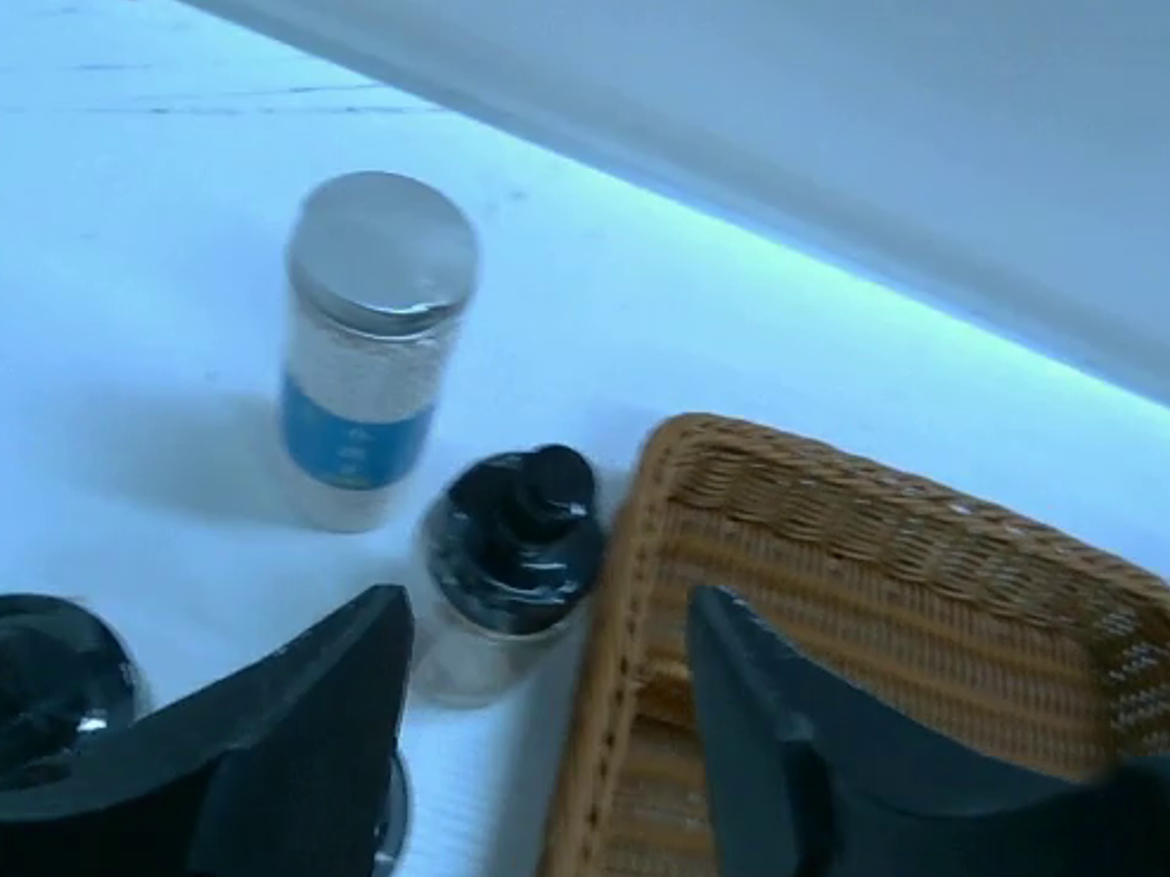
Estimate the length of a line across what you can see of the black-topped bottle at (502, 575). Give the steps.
True size ≈ 5.8 cm
Opposite edges: (419, 572), (596, 579)
Size in the image = √((596 - 419)² + (579 - 572)²) = 177 px
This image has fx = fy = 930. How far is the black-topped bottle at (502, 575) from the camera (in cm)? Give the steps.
Distance = focal length × true size / size in the image = 930 × 5.8 / 177 = 30.5 cm
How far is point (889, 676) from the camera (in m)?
0.436
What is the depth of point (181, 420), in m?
0.398
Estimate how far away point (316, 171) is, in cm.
48.4
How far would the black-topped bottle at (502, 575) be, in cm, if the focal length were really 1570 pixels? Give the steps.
Distance = focal length × true size / size in the image = 1570 × 5.8 / 177 = 51.4 cm
